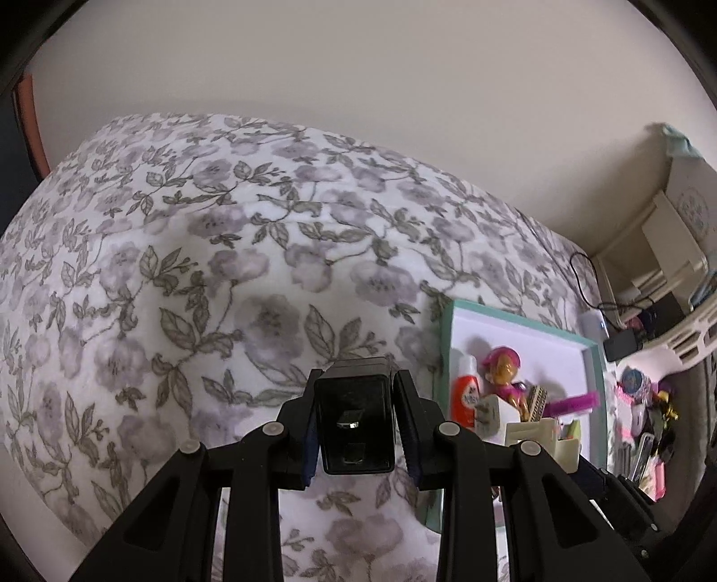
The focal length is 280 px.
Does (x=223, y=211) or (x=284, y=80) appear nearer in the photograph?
(x=223, y=211)

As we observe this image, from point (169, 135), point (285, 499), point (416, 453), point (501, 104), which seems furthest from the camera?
point (169, 135)

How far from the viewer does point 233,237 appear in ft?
0.925

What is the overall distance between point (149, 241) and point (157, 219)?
4.0 centimetres

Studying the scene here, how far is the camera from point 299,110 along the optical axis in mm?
408

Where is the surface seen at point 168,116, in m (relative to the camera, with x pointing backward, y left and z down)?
(-0.391, 0.422, -0.429)

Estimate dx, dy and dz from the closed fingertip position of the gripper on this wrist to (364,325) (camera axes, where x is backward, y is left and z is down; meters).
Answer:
(-0.140, -0.007, -0.018)

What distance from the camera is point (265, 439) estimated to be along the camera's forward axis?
0.071 m

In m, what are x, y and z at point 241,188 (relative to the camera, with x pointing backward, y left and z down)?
(-0.321, 0.155, -0.160)

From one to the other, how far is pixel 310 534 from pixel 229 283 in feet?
0.810

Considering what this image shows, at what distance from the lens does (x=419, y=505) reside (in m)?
0.198

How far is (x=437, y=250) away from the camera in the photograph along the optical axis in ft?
1.123

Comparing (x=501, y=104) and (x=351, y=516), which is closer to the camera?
(x=351, y=516)

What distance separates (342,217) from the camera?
0.323 metres

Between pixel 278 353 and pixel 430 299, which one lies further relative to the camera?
pixel 430 299

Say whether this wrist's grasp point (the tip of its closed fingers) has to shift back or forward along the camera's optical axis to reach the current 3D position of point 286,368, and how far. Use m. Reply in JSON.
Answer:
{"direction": "forward", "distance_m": 0.102}

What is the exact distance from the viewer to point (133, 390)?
0.182 metres

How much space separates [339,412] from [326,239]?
24.5cm

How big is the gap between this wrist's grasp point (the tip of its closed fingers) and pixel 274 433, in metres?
0.061

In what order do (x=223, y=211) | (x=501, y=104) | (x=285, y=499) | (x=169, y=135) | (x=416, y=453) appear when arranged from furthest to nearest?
(x=169, y=135)
(x=501, y=104)
(x=223, y=211)
(x=285, y=499)
(x=416, y=453)

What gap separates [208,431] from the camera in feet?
0.621

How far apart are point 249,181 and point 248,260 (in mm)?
139

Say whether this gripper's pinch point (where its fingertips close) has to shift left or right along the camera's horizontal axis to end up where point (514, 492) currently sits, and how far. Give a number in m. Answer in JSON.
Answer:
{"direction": "right", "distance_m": 0.044}

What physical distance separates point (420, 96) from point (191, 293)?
1.494 ft

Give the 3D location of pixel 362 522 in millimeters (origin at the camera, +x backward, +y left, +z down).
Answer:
(-182, -4, 183)

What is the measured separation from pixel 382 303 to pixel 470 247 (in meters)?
0.173

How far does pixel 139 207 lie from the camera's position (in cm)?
27.1
